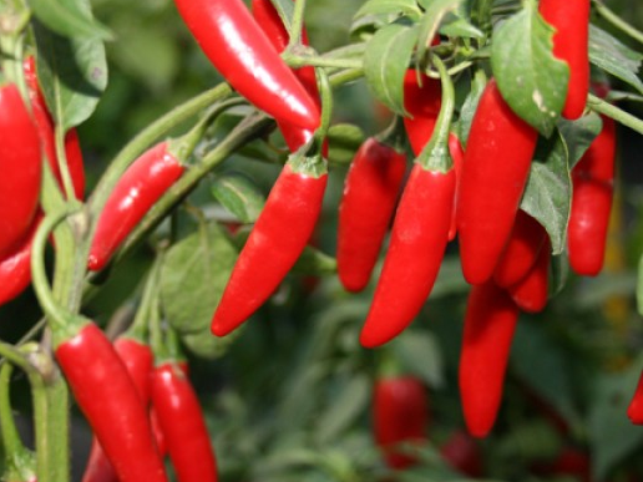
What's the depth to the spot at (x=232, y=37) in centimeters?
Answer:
The depth of the spot at (x=232, y=37) is 52.1 cm.
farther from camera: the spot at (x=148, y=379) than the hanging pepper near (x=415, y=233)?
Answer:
yes
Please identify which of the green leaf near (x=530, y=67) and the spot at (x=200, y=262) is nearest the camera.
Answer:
Checking the green leaf near (x=530, y=67) against the spot at (x=200, y=262), the one with less depth is the green leaf near (x=530, y=67).
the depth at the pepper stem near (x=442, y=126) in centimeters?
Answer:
The image puts the pepper stem near (x=442, y=126) at a depth of 52.0 cm.
